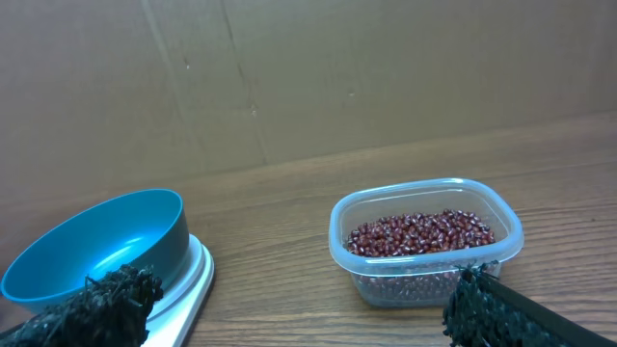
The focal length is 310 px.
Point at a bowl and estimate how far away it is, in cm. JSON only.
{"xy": [410, 280], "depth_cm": 25.1}
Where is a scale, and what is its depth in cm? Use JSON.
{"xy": [172, 316], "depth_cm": 30.5}
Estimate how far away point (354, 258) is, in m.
0.254
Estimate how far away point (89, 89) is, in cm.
61.2
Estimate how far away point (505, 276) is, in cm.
29.0
